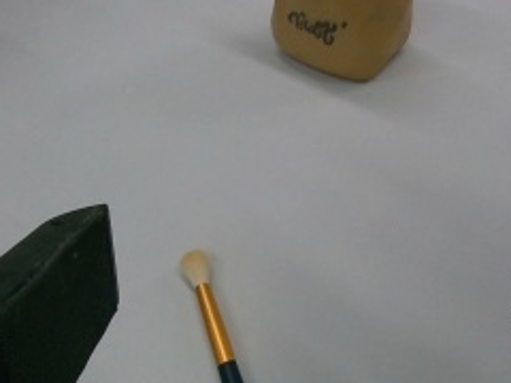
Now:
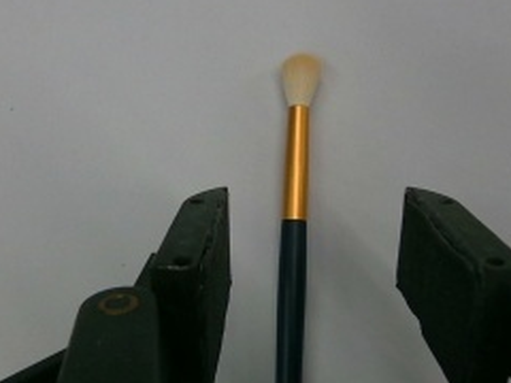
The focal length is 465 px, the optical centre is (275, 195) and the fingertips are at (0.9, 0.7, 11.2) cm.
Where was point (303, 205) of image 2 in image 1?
[229, 349]
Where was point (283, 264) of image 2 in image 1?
out of view
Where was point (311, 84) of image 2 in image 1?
[206, 268]
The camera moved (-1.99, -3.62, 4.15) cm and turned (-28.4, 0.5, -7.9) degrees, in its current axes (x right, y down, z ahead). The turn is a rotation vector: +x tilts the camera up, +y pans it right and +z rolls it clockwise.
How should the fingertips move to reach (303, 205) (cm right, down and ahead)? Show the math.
Same point in image 1: (229, 349)
Lens distortion: small
Corrected for the turn = (229, 349) rotated by (28.4, -0.5, 7.9) degrees = (222, 105)
Parallax in y = 105 - 205 = -100 px
Pixels from centre = 105 - 195 = -90 px
Depth = (focal length × move down - pixels from centre × move ahead) / parallax = (465 × (-3.62) - (-90) × 4.15) / (-100) = (-1683.3 - (-373.5)) / (-100) = -1309.8 / (-100) = 13.1 cm
Right of the camera = (x - centre x) × depth / focal length = (303 - 275) × 13.1 / 465 = 0.8 cm
Down from the camera = (y - centre y) × depth / focal length = (205 - 195) × 13.1 / 465 = 0.3 cm
Offset = (right, down, depth) - fingertips = (0.8, 0.3, 13.1) - (0.9, 0.7, 11.2) = (-0.1, -0.4, 1.9) cm
Would closing now pinch that exact spot? no
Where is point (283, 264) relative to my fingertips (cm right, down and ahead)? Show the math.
Same point in image 1: out of view, so can't triangulate
Depth by eye ≈ 13.3 cm
Right of the camera = (x - centre x) × depth / focal length = (283 - 275) × 13.3 / 465 = 0.2 cm
Down from the camera = (y - centre y) × depth / focal length = (264 - 195) × 13.3 / 465 = 2.0 cm
Offset = (right, down, depth) - fingertips = (0.2, 2.0, 13.3) - (0.9, 0.7, 11.2) = (-0.7, 1.3, 2.1) cm
Would closing now pinch that exact spot? no
